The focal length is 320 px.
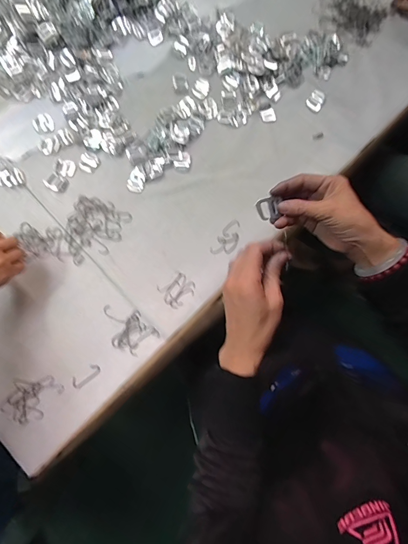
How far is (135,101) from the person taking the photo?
1.902 feet

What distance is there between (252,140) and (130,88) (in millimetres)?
241

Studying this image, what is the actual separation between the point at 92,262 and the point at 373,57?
0.64m

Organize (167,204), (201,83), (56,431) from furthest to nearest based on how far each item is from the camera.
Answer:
(201,83) > (167,204) > (56,431)

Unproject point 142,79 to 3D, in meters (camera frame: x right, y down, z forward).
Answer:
(-0.113, -0.353, 0.591)

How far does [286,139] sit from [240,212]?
16.6cm

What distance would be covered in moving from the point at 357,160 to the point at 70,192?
48.9 centimetres

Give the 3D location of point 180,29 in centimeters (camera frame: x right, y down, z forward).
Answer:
(-4.4, -45.7, 61.1)

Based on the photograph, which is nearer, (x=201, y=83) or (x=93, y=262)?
(x=93, y=262)

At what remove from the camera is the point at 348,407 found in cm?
31.5

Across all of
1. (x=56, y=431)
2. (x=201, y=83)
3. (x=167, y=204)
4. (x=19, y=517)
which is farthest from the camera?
(x=19, y=517)

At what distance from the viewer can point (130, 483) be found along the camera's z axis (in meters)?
1.22

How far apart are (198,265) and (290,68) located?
406 millimetres

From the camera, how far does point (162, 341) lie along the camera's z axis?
47.7 cm

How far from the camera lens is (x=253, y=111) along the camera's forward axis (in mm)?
578

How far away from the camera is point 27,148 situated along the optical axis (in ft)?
1.82

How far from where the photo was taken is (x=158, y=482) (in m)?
1.24

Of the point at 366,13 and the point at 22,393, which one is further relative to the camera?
the point at 366,13

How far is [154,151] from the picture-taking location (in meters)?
0.55

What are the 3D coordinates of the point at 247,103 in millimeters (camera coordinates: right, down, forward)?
(77, -301, 577)

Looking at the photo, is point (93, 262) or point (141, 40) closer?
point (93, 262)

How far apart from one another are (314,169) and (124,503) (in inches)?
52.91

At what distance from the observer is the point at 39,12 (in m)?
0.58
